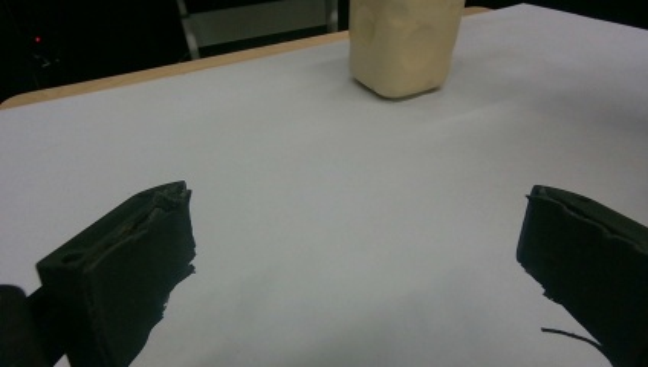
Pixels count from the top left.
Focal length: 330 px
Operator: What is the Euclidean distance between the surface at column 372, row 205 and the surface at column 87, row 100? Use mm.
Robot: Estimated: 320 millimetres.
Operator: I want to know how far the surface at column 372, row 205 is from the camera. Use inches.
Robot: Close to 8 inches.
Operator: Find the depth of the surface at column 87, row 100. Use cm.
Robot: Depth: 34 centimetres.
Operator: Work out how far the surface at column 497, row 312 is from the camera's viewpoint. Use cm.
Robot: Maybe 16 centimetres.
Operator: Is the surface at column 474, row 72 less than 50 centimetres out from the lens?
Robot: yes
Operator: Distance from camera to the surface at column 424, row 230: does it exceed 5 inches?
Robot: yes
